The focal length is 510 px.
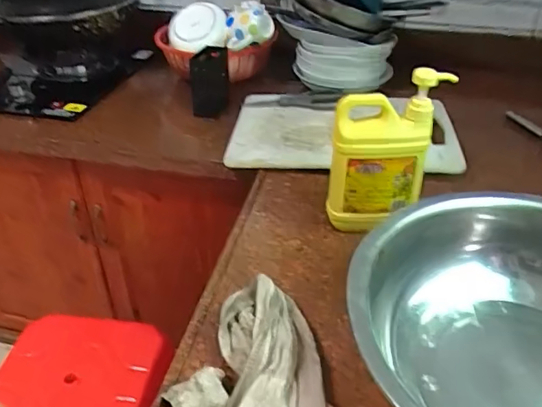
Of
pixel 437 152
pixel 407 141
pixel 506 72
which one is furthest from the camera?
pixel 506 72

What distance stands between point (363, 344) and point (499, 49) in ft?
3.35

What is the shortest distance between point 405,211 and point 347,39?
0.51 m

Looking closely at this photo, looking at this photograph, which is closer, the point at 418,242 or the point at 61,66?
the point at 418,242

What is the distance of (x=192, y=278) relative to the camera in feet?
3.76

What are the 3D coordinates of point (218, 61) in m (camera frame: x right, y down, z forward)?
(-0.107, -0.286, 1.007)

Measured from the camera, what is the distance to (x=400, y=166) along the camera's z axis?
0.67 m

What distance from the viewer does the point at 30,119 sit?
3.270 ft

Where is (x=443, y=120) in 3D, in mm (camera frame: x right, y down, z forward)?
(315, -152, 925)

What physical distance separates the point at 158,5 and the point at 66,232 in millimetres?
578

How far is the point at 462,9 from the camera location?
3.789 ft

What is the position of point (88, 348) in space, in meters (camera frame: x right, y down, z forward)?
(-0.333, 0.264, 0.929)

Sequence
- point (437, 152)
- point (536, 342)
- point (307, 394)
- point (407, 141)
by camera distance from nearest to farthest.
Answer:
point (307, 394) < point (536, 342) < point (407, 141) < point (437, 152)

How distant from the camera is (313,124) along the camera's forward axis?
0.93 m

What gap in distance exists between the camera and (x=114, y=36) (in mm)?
1121

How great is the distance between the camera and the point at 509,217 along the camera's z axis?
2.068ft

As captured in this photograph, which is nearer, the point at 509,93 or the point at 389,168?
the point at 389,168

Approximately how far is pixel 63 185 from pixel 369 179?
668mm

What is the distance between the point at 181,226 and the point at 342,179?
1.517 feet

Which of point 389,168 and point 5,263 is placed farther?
point 5,263

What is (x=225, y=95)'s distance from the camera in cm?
105.9

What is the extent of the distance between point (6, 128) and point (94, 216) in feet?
0.81

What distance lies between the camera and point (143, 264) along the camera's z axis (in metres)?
1.15
